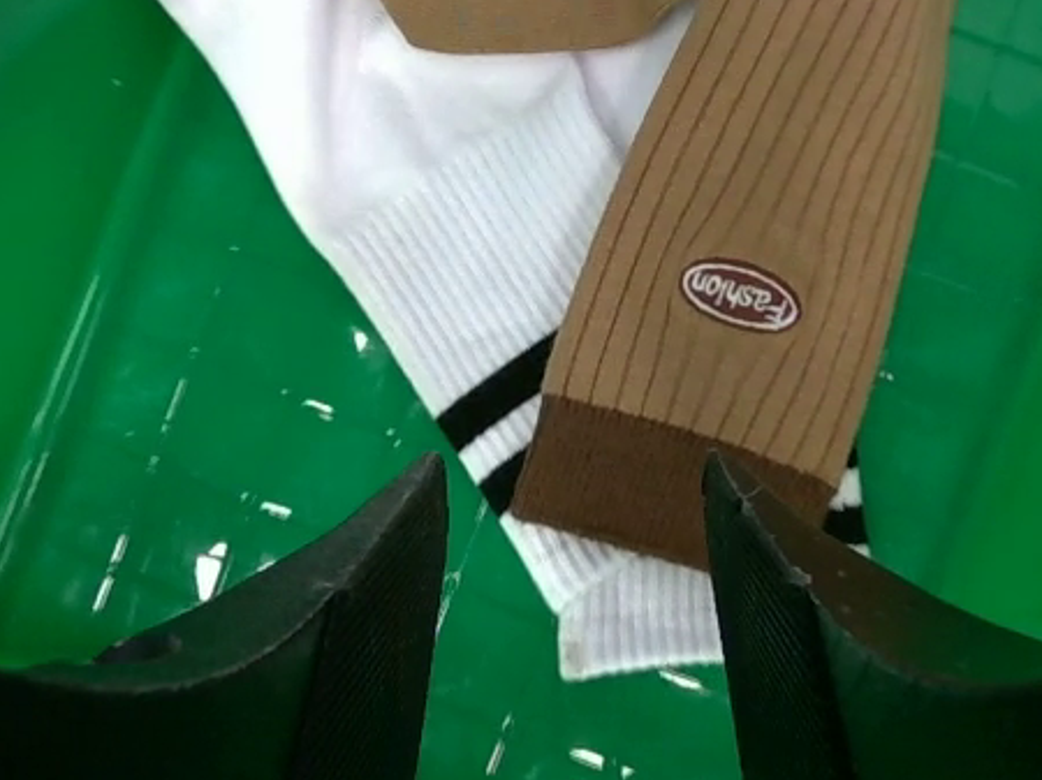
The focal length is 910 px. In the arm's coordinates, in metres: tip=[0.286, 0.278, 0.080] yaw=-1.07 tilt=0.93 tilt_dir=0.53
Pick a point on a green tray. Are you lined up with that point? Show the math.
Green tray: at (121, 394)
Where the gripper would land if lowered vertically: (583, 461)
Error right in the image ~ -0.112 m
Error up in the image ~ 0.016 m
Image right, in the arm's axes = (cos(yaw), sin(yaw)) = (cos(-1.07), sin(-1.07)) = (0.480, -0.877)
Image up, in the arm's axes = (-sin(yaw), cos(yaw)) = (0.877, 0.480)
Move = error right * image right + error up * image up = -0.112 * (0.480, -0.877) + 0.016 * (0.877, 0.480) = (-0.040, 0.106) m
Goal = tip + move = (0.286, 0.278) + (-0.040, 0.106) = (0.246, 0.384) m
Distance to move = sqrt((-0.040)**2 + 0.106**2) = 0.113 m
Lined up (within 0.02 m)? 0.113 >= 0.02, so no
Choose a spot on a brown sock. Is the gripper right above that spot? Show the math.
Brown sock: at (730, 313)
Where the gripper would land if lowered vertically: (583, 461)
Error right in the image ~ 0.032 m
Error up in the image ~ 0.031 m
Image right, in the arm's axes = (cos(yaw), sin(yaw)) = (cos(-1.07), sin(-1.07)) = (0.480, -0.877)
Image up, in the arm's axes = (-sin(yaw), cos(yaw)) = (0.877, 0.480)
Move = error right * image right + error up * image up = 0.032 * (0.480, -0.877) + 0.031 * (0.877, 0.480) = (0.043, -0.013) m
Goal = tip + move = (0.286, 0.278) + (0.043, -0.013) = (0.329, 0.265) m
Distance to move = sqrt(0.043**2 + (-0.013)**2) = 0.045 m
Lined up (within 0.02 m)? 0.045 >= 0.02, so no
